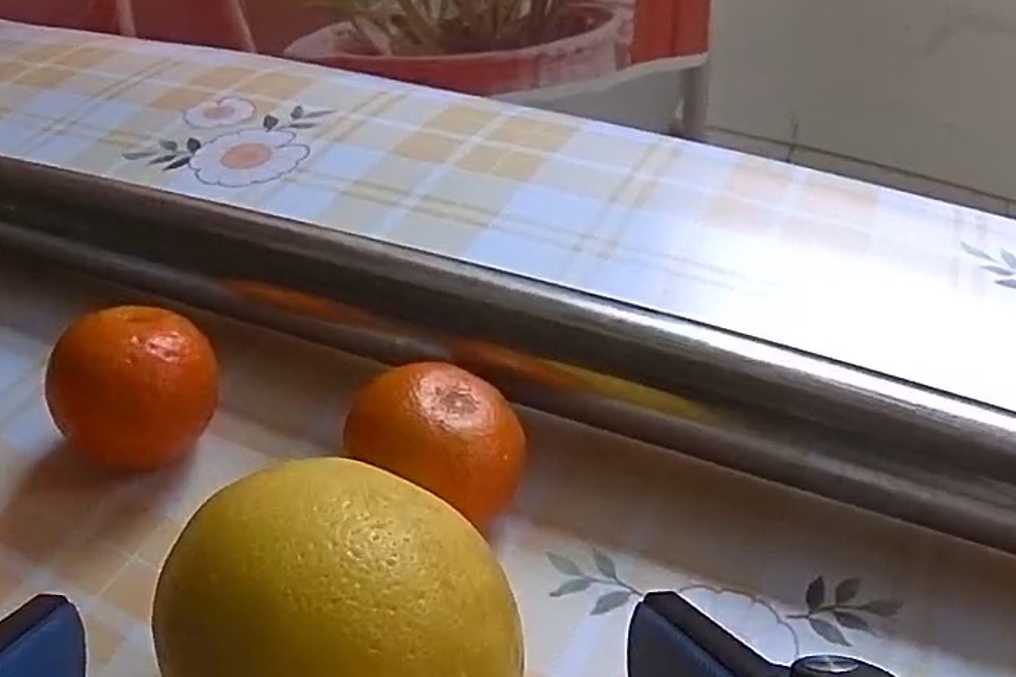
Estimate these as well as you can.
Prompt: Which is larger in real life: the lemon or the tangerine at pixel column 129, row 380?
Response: The lemon

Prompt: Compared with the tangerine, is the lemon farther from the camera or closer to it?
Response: Closer

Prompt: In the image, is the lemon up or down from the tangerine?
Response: Down

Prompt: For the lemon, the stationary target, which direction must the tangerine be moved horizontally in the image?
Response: Right

